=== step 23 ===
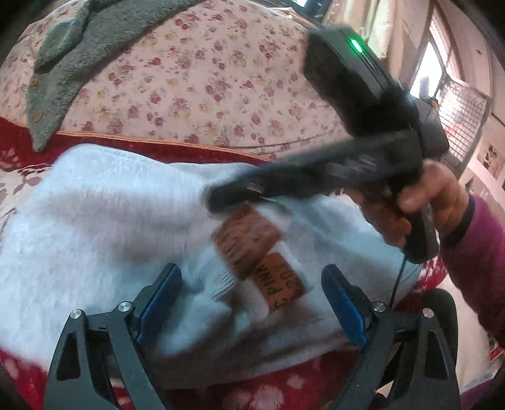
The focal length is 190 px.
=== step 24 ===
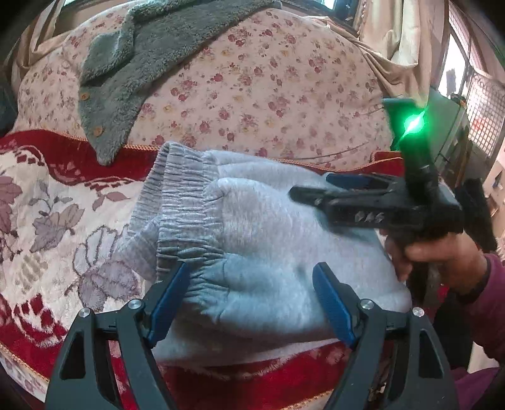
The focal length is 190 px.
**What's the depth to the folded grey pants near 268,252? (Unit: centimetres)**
13.0 cm

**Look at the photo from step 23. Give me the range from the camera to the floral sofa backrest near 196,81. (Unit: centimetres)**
37.2 cm

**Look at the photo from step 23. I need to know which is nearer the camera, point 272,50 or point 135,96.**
point 135,96

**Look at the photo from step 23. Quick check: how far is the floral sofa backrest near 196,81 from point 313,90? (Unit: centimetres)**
38.3 cm

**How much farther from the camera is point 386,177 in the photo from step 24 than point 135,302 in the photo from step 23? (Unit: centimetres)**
10.7 cm

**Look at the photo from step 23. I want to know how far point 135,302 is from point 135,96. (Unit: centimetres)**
43.9 cm

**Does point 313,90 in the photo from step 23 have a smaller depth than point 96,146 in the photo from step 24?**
no

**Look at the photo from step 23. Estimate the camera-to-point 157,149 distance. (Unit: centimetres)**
36.3 cm

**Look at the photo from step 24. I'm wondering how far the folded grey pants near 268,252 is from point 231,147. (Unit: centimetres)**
37.6 cm

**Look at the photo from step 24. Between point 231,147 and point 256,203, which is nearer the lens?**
point 256,203

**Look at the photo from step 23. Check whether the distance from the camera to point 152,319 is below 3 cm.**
no

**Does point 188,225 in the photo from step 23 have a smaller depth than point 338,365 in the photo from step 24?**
yes

